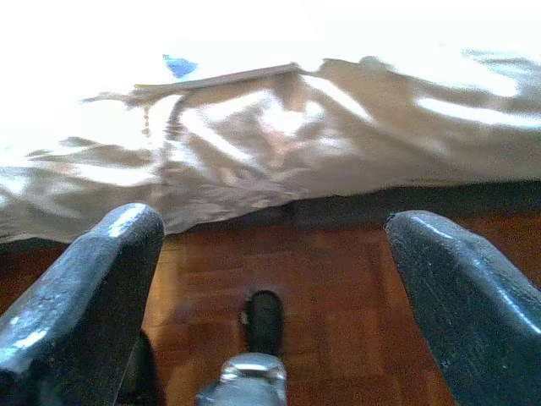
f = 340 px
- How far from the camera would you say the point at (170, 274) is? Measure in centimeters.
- Approximately 73.6 cm.
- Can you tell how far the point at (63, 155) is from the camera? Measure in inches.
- Approximately 12.5 in.
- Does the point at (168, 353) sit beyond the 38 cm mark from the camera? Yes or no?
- Yes.
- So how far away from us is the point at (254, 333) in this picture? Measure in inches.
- Approximately 26.5 in.
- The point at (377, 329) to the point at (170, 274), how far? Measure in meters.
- Approximately 0.455 m.
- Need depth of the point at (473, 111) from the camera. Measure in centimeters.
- Approximately 30.0 cm.
